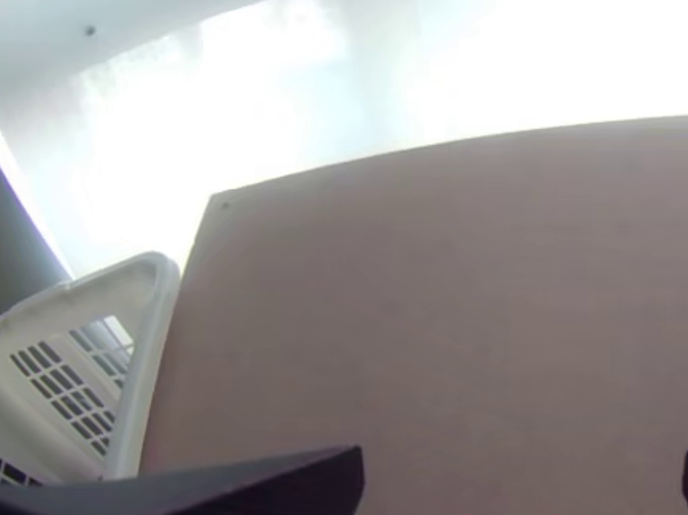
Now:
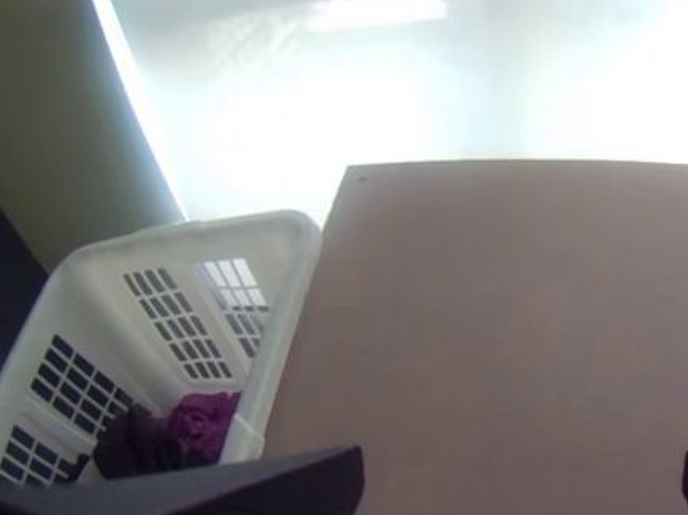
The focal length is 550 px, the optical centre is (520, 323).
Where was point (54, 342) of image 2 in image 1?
out of view
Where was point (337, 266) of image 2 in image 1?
[201, 304]
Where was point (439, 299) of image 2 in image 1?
[309, 321]
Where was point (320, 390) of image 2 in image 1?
[189, 446]
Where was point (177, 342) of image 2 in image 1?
[77, 419]
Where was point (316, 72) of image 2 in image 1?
[176, 106]
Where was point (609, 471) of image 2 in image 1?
[530, 489]
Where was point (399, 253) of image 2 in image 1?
[265, 278]
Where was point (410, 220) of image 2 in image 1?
[276, 240]
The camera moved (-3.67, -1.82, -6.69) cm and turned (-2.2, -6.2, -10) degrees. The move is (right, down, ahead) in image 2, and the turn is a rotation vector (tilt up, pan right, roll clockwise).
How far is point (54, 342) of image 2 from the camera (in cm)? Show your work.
Same point in image 1: out of view, so can't triangulate
Depth ≈ 48.6 cm
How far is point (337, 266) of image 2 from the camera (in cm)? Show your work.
Same point in image 1: (201, 304)
Lens distortion: too large to triangulate
Depth ≈ 46.7 cm
